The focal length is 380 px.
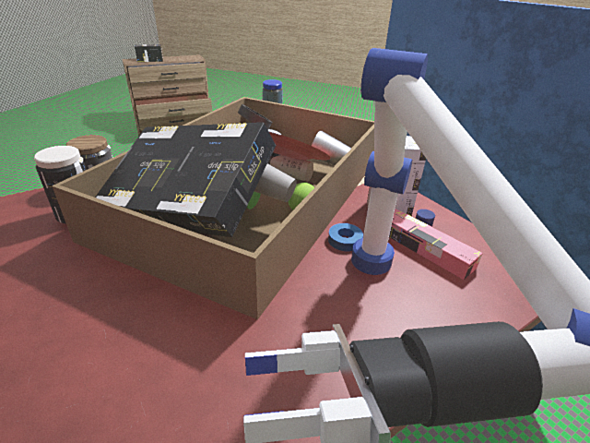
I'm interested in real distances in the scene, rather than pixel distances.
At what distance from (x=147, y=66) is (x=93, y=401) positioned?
251.7 centimetres

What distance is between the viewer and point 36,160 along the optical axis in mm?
683

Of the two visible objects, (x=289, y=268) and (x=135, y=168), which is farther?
(x=135, y=168)

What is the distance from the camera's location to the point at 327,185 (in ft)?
2.31

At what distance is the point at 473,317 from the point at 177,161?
55.6 cm

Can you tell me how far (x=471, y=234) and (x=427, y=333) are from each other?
0.60m

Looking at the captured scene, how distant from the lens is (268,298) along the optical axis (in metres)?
0.59

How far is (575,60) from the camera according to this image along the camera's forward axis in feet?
2.70

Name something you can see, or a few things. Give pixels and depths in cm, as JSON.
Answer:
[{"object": "bottle", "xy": [292, 167], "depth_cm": 90.7}, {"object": "box", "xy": [192, 174], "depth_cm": 63.6}]

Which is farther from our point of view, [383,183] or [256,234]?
[256,234]

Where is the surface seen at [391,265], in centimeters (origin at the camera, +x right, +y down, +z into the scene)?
(17.0, 7.7, 66.8)

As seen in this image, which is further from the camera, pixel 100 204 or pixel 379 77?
pixel 100 204

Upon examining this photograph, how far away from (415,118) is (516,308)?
0.41m

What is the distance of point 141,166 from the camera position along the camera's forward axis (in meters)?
0.71

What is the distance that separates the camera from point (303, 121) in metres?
1.04

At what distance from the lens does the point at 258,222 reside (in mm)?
776

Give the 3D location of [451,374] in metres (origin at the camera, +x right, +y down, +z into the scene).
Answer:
(0.091, 0.089, 0.220)

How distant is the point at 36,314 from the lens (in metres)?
0.57
